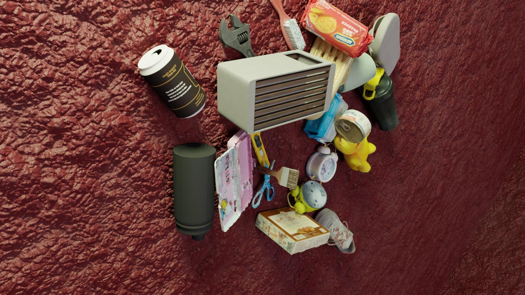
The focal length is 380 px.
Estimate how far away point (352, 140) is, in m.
1.080
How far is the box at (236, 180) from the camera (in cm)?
84.6
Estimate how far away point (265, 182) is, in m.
0.972
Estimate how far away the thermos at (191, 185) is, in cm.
79.2
